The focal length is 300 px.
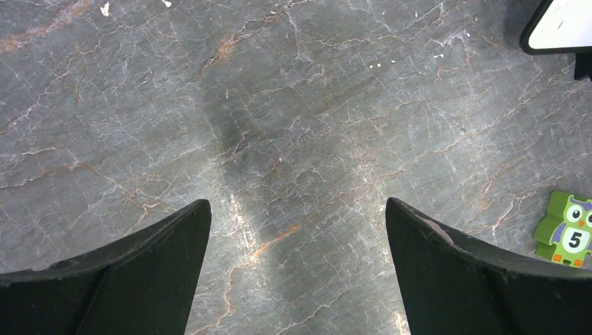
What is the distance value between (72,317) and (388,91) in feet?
0.875

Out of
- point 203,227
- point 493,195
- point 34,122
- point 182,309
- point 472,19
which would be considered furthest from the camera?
point 493,195

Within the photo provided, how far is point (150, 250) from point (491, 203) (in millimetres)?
317

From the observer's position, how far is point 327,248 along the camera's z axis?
0.939 ft

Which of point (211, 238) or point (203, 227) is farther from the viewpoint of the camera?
point (211, 238)

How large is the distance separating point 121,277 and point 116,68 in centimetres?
22.6

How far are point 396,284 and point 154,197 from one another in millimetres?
243

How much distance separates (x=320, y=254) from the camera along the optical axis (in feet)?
0.938

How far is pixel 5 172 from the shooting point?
0.801 feet

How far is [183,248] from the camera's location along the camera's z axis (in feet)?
0.377

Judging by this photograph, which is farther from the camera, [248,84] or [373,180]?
[373,180]

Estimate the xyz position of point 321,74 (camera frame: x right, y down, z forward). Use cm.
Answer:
(1.8, -8.3, 26.4)

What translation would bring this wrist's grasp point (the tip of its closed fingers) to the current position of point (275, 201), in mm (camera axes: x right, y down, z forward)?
(-21, 11, 125)

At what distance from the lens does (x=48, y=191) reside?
0.250 m

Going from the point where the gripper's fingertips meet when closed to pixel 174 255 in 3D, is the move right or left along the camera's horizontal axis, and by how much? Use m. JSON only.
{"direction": "left", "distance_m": 0.043}

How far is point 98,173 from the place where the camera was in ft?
0.829

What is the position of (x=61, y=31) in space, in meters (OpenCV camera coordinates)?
(-0.189, -0.109, 0.236)

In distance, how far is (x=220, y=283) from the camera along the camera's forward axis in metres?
0.278

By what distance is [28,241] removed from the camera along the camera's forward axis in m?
0.253

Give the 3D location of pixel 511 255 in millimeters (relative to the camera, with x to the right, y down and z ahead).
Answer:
(57, 23, 80)

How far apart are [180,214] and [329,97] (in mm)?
183

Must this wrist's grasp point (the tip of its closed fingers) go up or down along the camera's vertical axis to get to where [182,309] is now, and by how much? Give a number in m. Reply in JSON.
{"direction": "down", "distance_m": 0.035}

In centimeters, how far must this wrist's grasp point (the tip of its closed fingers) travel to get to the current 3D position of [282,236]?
13.8

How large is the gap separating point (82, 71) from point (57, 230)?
136 mm

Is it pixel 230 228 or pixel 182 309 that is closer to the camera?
pixel 182 309

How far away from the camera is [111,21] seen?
0.785 ft

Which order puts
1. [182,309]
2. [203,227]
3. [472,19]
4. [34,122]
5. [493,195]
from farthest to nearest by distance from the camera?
[493,195]
[472,19]
[34,122]
[203,227]
[182,309]
